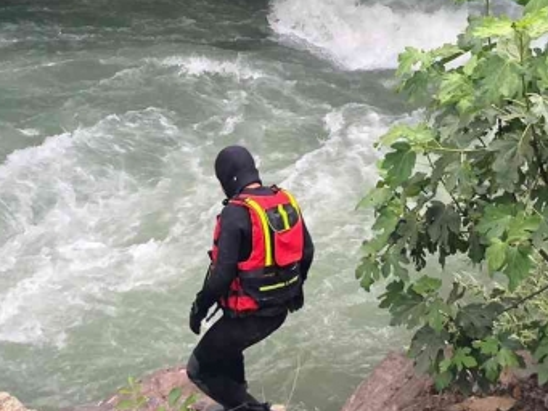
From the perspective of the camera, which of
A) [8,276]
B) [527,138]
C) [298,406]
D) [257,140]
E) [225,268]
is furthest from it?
[257,140]

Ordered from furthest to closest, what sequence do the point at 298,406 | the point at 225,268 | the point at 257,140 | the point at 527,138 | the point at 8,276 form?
1. the point at 257,140
2. the point at 8,276
3. the point at 298,406
4. the point at 225,268
5. the point at 527,138

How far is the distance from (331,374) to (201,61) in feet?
18.0

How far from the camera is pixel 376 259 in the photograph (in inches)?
199

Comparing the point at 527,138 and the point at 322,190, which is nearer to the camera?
the point at 527,138

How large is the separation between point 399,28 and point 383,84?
1506 millimetres

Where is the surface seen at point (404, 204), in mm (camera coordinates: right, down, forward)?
(524, -5, 4914)

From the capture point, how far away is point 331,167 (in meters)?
9.42

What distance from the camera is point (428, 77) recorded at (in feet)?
15.8

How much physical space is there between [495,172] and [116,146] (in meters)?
5.67

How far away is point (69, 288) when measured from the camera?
777cm

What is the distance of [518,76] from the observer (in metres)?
4.40

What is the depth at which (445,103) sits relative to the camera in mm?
4604

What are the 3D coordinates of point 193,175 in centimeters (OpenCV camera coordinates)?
(-62, -23, 934)

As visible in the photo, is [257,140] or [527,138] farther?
[257,140]

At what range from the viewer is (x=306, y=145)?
9917 mm

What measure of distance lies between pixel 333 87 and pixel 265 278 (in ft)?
20.2

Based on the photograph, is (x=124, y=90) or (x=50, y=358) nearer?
(x=50, y=358)

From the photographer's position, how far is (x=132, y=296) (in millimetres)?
7703

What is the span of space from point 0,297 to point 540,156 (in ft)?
13.8

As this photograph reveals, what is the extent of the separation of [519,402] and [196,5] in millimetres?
9016

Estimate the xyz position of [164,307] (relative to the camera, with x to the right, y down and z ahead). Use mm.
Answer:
(-681, 633, 7601)

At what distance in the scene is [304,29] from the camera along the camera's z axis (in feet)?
42.6
